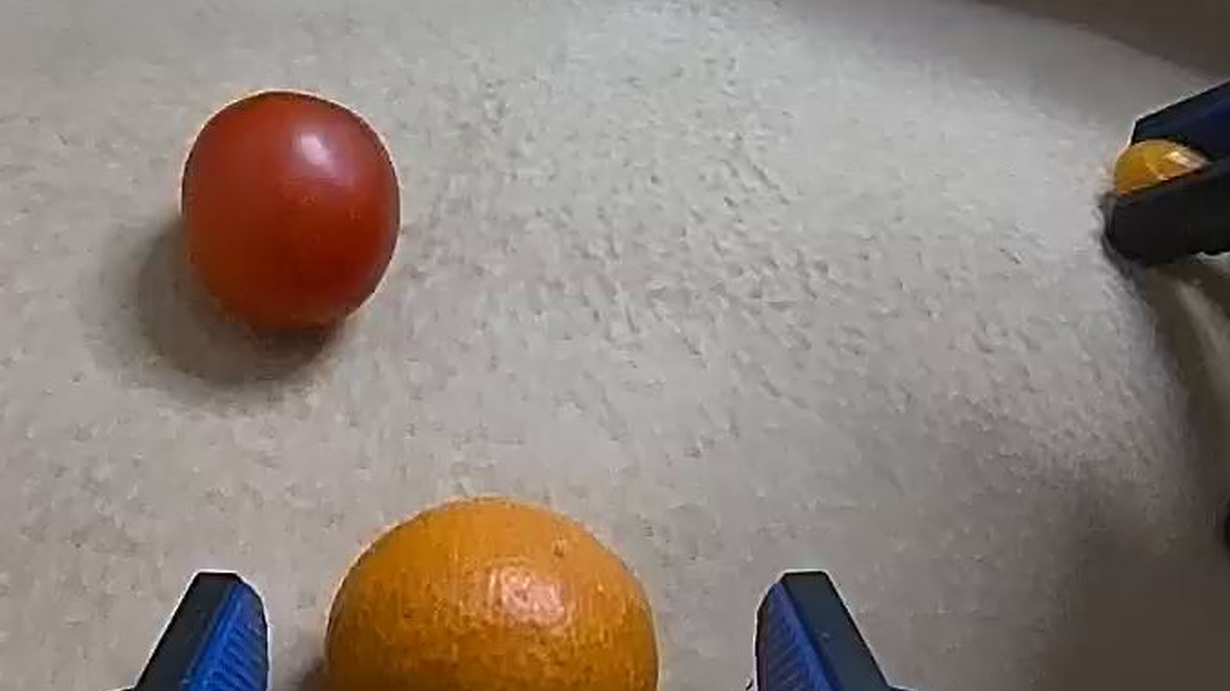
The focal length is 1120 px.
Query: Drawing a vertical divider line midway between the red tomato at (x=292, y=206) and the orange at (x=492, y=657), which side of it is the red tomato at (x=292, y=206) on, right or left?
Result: left
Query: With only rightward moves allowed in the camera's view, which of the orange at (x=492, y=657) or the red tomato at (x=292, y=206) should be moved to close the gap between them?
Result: the red tomato
